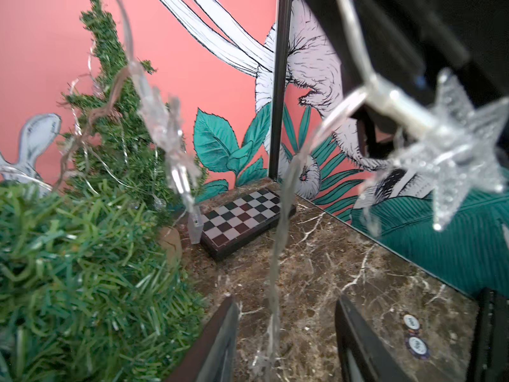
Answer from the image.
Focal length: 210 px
(1) What's the physical length of the checkered board?
Solution: 0.274 metres
(2) Give me the range from the camera to the checkered board.
Solution: 0.601 metres
